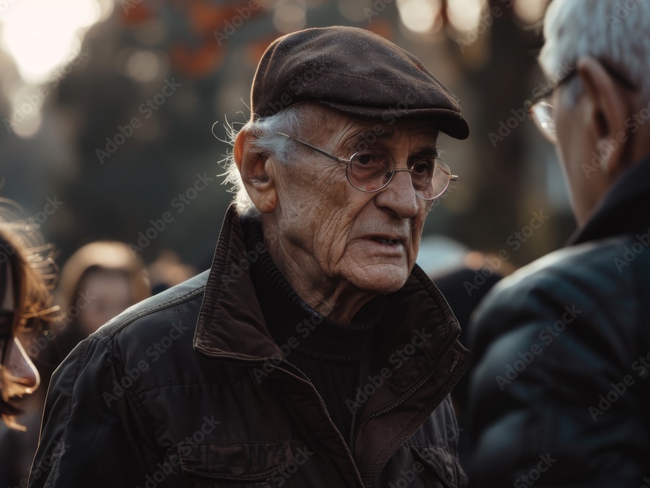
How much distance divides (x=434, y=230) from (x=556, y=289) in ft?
56.6

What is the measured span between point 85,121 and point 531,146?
50.8ft

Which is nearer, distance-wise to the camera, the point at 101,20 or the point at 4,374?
the point at 4,374

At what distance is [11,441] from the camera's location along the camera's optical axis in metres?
4.34

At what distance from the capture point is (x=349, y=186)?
2.82 metres

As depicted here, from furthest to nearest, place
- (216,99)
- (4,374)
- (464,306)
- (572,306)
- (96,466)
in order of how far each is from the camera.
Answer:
(216,99) → (464,306) → (4,374) → (96,466) → (572,306)

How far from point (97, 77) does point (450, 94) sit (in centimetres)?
2300

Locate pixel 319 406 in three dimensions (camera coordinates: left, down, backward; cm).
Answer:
(2, 48, -246)

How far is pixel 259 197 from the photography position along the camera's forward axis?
2941mm

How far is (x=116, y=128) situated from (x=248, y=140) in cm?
2214

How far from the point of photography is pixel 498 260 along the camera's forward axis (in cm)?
574

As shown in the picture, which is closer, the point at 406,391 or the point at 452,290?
the point at 406,391

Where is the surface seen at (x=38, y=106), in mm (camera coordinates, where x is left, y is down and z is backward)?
(8371, -4015, -24337)

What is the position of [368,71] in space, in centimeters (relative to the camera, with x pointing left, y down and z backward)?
(-14, -57, -274)

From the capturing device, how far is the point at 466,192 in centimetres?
1587

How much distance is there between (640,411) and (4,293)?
2080 mm

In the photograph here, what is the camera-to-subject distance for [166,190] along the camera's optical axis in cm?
2416

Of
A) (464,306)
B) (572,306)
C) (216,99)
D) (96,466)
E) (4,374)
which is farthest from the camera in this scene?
(216,99)

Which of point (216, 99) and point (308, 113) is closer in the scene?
point (308, 113)

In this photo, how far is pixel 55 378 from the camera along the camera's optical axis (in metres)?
2.58

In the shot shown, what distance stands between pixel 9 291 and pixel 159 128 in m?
22.5

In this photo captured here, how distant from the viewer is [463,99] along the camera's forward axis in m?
16.9

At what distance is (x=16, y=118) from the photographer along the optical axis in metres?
6.78
